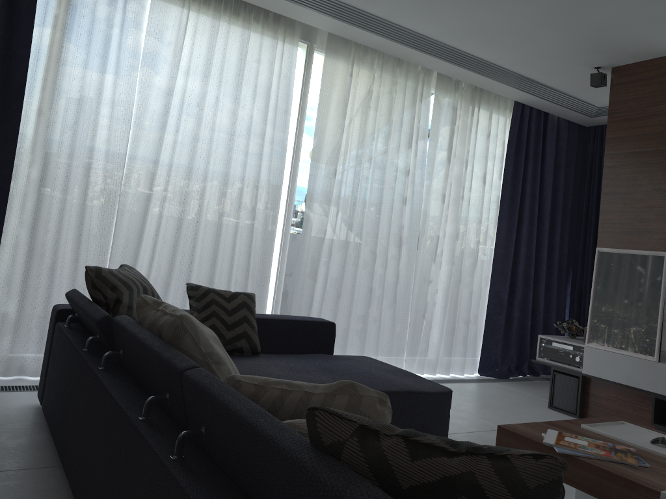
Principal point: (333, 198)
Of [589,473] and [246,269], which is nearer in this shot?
[589,473]

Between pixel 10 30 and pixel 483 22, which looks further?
pixel 483 22

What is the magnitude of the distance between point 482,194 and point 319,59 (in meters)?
1.89

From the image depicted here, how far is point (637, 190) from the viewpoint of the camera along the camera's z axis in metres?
3.96

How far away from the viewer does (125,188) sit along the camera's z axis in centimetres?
358

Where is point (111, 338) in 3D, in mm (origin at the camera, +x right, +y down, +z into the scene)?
(-816, 518, 2116)

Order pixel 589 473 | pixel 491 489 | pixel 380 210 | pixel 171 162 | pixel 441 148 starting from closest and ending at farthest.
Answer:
pixel 491 489
pixel 589 473
pixel 171 162
pixel 380 210
pixel 441 148

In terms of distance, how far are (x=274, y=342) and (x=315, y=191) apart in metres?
1.27

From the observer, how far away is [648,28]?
140 inches

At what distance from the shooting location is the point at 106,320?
2.11 m

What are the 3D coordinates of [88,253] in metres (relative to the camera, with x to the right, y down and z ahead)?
(-1.48, 0.34, 3.49)

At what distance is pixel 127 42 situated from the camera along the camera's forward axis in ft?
11.9

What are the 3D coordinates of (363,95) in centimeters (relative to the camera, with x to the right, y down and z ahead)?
(24, -80, 451)

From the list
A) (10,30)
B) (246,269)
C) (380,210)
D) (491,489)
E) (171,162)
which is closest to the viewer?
(491,489)

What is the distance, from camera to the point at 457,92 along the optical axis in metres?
5.02

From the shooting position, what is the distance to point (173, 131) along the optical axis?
3.76 m

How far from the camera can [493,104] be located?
207 inches

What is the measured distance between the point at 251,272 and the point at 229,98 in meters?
1.22

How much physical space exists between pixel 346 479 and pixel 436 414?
2.29 meters

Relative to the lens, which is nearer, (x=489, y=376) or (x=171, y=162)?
(x=171, y=162)

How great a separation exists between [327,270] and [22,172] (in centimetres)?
212

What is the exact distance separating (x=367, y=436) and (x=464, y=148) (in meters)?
4.38

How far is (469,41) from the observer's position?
163 inches
